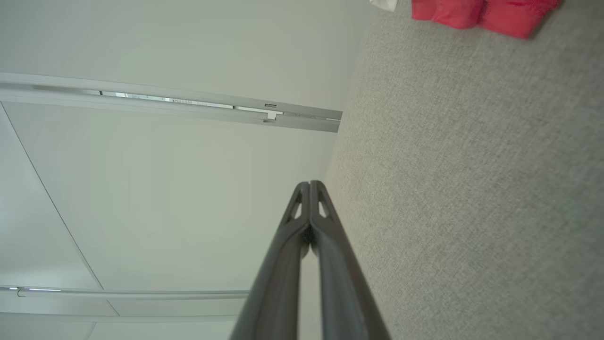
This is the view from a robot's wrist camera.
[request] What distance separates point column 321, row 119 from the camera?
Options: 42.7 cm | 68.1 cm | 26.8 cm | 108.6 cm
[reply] 68.1 cm
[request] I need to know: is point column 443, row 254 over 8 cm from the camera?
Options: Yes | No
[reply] Yes
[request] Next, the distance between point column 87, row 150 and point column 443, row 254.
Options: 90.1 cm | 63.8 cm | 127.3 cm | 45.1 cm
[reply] 90.1 cm
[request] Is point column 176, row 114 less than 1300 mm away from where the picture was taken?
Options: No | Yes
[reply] Yes
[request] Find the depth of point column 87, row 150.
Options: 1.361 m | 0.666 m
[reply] 0.666 m
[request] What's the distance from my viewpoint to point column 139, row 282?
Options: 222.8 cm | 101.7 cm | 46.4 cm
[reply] 101.7 cm
